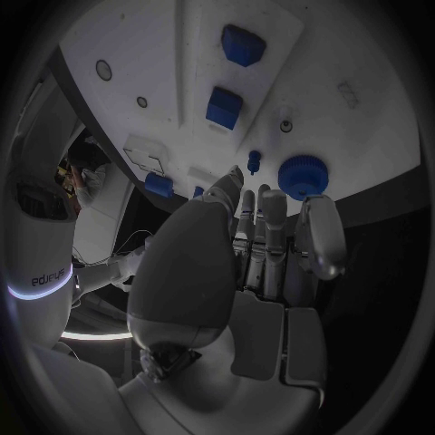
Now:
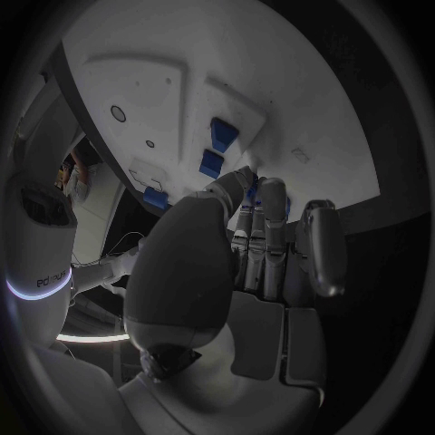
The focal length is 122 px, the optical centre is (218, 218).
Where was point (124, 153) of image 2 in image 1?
[118, 130]
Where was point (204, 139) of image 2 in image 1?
[212, 67]
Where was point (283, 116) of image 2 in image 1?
[324, 29]
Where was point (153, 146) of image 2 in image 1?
[146, 105]
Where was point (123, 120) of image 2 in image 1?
[109, 76]
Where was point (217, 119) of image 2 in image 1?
[230, 26]
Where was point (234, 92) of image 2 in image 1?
out of view
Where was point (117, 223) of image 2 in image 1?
[127, 222]
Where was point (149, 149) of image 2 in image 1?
[142, 110]
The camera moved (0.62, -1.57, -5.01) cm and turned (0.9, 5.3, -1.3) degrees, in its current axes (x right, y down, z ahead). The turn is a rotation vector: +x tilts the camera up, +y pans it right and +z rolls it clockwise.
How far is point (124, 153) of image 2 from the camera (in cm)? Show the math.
Match in image 1: (118, 130)
Lens distortion: too large to triangulate
Depth by eye ≈ 16.7 cm
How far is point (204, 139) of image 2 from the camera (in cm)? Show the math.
Match in image 1: (212, 67)
Lens distortion: too large to triangulate
Depth by eye ≈ 10.6 cm
